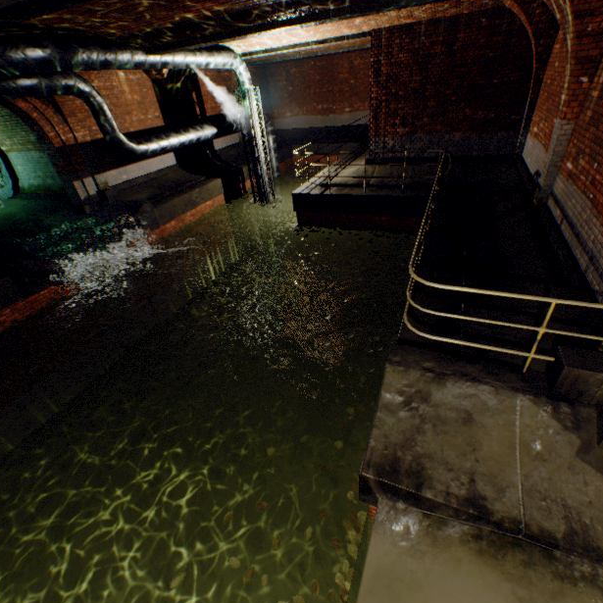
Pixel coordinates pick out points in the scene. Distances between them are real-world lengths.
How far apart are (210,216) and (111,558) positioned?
12436 millimetres

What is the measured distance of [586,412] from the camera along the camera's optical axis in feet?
10.5

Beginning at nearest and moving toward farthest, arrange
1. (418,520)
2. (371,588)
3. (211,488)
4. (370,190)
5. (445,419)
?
(371,588) → (418,520) → (445,419) → (211,488) → (370,190)

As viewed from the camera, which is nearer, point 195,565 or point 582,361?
point 582,361

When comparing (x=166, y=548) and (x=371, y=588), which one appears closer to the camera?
(x=371, y=588)

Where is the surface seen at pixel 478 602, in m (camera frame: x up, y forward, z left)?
(-2.45, 2.53, -1.44)

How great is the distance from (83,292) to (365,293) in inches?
393

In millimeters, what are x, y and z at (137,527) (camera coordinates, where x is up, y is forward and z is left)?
(-5668, 7859, 4094)

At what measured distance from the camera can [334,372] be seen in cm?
1114

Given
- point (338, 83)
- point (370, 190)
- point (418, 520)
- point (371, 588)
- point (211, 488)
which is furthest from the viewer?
point (338, 83)

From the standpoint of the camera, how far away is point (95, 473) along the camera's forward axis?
29.0 ft

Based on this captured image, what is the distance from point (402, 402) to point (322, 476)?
547 cm

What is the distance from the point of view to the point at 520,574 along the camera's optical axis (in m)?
2.59

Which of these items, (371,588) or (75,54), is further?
(75,54)

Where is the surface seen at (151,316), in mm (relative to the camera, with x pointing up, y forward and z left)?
(-594, 12735, 6061)

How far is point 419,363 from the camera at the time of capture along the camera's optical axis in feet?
12.9

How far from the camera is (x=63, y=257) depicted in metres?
9.19

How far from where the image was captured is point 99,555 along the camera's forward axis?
7457 mm

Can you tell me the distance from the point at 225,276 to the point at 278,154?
8.87 metres

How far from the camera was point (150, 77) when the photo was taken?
13.3 metres

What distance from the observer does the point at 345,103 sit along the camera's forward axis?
20.2 meters

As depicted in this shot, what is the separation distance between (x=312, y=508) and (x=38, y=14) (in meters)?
9.78

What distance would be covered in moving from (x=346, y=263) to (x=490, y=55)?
7.59 metres
